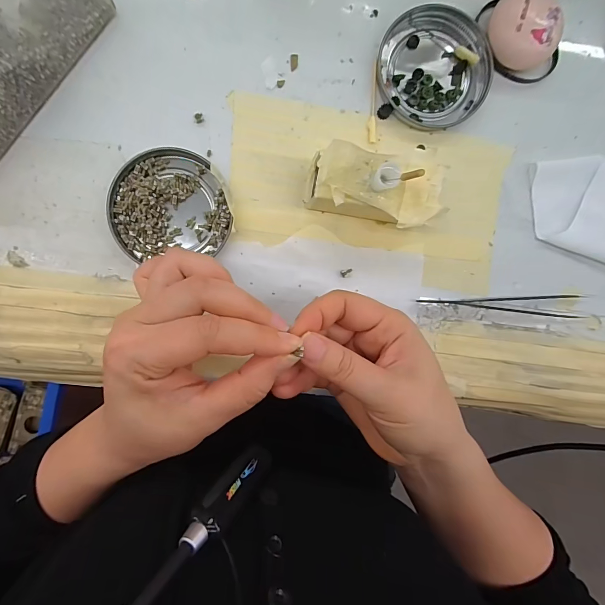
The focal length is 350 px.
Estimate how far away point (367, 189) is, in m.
0.208
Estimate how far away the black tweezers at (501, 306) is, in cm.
26.1
